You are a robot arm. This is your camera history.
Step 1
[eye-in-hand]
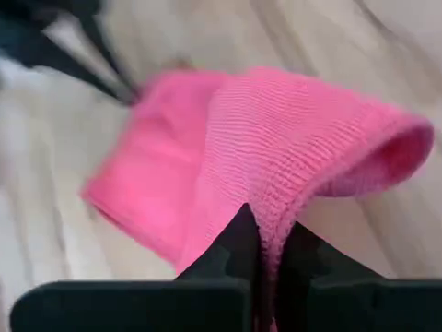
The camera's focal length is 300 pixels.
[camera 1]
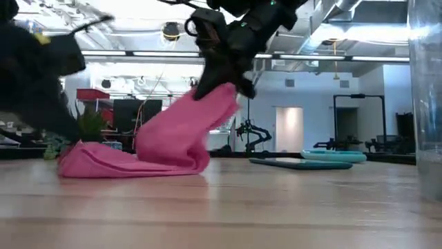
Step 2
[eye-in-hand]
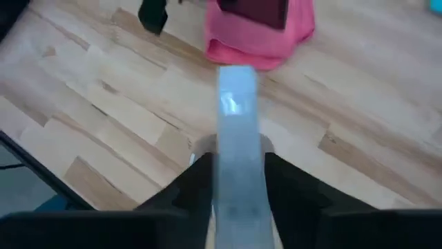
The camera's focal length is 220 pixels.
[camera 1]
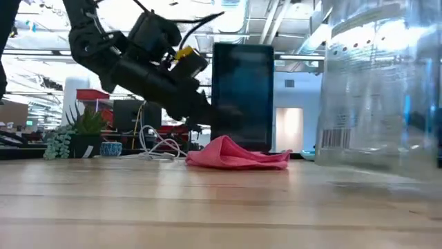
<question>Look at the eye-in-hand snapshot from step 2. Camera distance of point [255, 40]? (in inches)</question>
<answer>14 in</answer>
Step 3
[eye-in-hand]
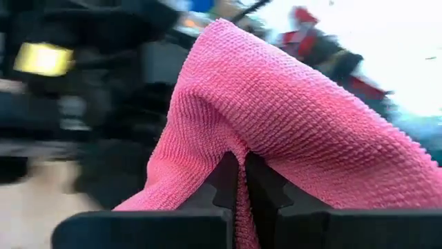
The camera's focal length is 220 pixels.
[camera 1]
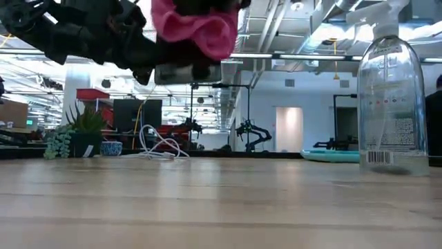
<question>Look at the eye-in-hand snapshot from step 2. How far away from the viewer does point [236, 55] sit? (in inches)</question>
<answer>14 in</answer>
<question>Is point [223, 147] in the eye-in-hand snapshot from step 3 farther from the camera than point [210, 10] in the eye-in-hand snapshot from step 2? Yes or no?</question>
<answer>No</answer>
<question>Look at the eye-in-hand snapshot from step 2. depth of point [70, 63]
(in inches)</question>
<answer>17 in</answer>
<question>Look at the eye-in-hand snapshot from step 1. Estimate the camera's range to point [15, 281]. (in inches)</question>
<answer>12 in</answer>
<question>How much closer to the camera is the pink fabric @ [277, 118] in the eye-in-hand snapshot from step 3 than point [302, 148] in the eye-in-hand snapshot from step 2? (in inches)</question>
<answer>10 in</answer>
